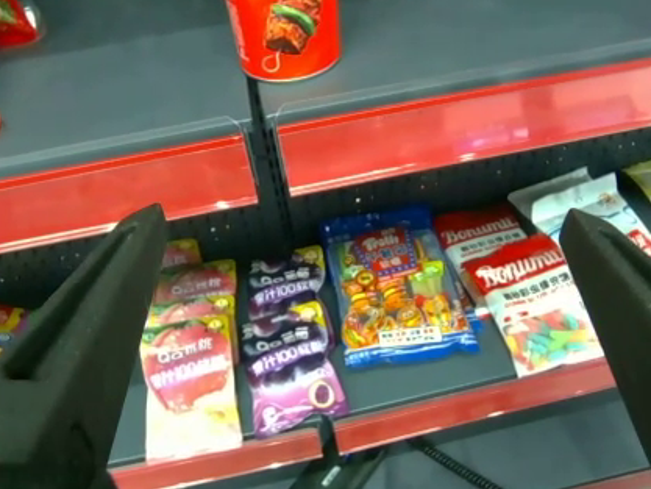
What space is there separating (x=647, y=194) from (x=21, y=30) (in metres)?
0.81

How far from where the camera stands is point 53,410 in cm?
7.3

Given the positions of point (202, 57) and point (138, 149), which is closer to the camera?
point (138, 149)

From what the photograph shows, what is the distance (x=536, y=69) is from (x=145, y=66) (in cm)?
24.7

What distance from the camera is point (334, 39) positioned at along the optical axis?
312 mm

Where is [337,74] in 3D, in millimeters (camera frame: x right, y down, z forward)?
(8, -103, 310)

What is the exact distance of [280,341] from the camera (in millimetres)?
644

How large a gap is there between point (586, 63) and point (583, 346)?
42.2 centimetres

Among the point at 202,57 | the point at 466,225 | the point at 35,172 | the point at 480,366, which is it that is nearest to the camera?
the point at 35,172

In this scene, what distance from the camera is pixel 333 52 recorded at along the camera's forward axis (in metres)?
0.31

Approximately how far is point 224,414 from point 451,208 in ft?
1.45

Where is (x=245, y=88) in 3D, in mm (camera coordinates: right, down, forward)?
(-48, -95, 312)

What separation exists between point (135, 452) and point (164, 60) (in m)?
0.44

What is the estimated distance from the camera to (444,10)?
35.9 centimetres

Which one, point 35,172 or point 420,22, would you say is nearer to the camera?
point 35,172

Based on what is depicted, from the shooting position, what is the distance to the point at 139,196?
287 millimetres

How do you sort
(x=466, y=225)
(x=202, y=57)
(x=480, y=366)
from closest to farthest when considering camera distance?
1. (x=202, y=57)
2. (x=480, y=366)
3. (x=466, y=225)

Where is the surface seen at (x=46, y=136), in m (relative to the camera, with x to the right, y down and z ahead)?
(-0.161, -0.062, 0.297)

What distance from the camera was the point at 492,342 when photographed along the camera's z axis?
626mm

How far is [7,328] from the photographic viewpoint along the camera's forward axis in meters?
0.70

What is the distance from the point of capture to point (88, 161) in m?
0.28

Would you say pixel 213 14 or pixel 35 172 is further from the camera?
pixel 213 14

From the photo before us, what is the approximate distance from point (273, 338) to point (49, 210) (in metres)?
0.40
